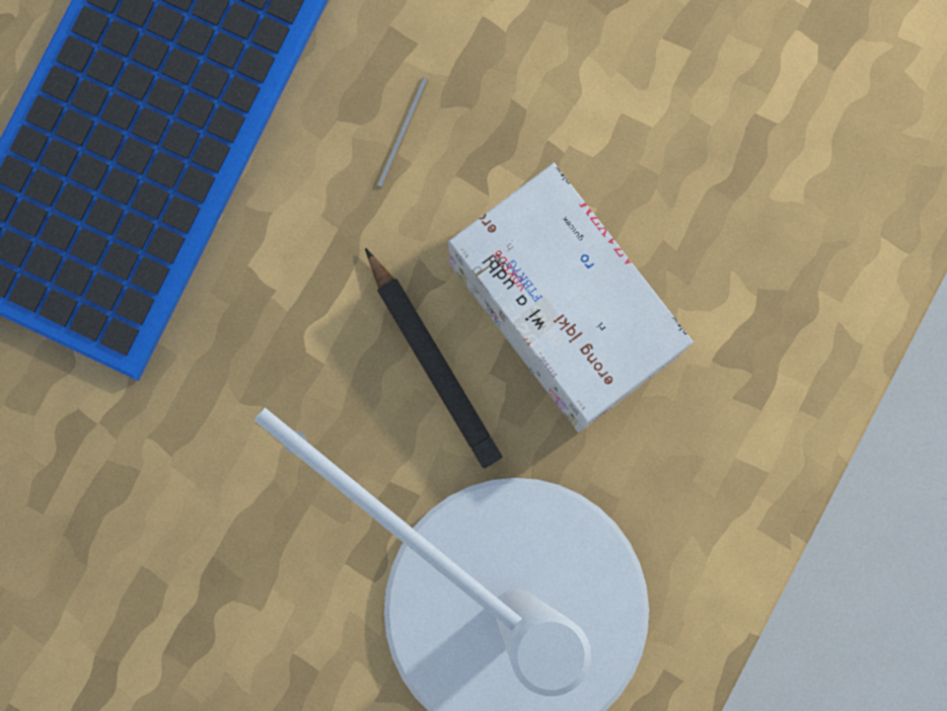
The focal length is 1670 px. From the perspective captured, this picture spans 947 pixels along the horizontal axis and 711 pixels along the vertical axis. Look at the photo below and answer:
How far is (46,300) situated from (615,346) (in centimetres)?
31.6

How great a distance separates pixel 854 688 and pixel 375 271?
94.2 cm

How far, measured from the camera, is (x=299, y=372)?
3.077ft

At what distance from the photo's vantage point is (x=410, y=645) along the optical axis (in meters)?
0.91

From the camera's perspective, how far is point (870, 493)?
170.0 centimetres

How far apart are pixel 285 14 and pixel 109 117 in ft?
0.38

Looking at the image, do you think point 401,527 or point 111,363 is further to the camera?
point 111,363

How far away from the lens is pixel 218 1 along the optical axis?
0.95 meters

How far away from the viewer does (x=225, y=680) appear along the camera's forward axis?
0.92 m

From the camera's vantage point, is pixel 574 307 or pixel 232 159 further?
pixel 232 159

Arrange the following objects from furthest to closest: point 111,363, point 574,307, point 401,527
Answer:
1. point 111,363
2. point 574,307
3. point 401,527

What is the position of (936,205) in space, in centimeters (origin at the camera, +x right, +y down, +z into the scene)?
(26.3, -8.5, 94.9)

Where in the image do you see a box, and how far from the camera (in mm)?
(566,297), 868 mm

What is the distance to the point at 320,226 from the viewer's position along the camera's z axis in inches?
37.31

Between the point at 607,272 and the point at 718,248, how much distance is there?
10.5 cm

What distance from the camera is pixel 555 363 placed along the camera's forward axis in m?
0.86

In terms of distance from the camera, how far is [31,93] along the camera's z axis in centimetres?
94.3

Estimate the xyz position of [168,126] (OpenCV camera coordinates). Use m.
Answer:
(-0.172, -0.128, 0.940)
